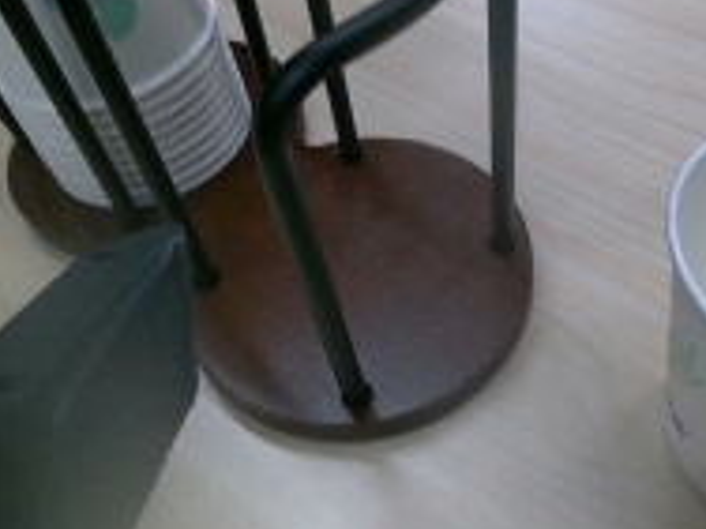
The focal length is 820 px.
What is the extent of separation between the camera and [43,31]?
226 millimetres

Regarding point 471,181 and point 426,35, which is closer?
point 471,181

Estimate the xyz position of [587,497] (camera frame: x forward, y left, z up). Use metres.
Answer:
(0.206, -0.060, -0.059)

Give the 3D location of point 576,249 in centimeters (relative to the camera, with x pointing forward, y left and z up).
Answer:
(25.2, -7.1, 0.5)

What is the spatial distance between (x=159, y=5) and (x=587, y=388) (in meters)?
0.163

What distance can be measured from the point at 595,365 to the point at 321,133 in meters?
0.134

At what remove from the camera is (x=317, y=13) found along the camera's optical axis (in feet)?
0.761

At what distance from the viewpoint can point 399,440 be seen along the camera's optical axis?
224 millimetres

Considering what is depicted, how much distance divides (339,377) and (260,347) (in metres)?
0.038

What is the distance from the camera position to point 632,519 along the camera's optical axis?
200 mm

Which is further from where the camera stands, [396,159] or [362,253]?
[396,159]

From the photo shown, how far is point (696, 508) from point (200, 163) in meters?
0.181

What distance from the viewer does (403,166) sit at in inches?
10.61

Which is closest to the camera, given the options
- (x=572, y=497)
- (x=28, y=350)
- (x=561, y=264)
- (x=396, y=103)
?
(x=28, y=350)

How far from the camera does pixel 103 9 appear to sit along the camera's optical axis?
0.225 metres

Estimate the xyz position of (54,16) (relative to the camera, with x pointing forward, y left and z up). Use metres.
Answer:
(0.222, 0.079, 0.066)

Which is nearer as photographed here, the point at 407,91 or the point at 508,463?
the point at 508,463

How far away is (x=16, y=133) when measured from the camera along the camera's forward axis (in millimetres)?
301

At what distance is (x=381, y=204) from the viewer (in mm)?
262

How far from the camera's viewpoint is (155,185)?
219 mm

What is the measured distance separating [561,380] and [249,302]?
94mm

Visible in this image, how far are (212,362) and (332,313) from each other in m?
0.068

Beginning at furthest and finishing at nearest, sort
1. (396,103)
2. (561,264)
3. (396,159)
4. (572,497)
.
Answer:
(396,103)
(396,159)
(561,264)
(572,497)
